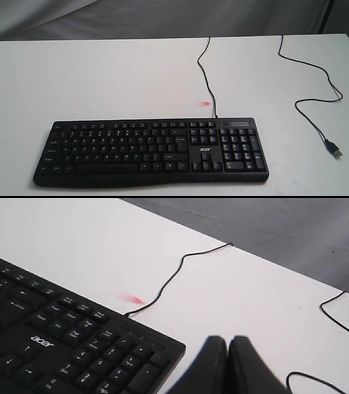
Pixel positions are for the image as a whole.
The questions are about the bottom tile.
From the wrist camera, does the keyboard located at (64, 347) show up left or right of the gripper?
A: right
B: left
B
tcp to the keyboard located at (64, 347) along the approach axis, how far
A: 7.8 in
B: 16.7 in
A
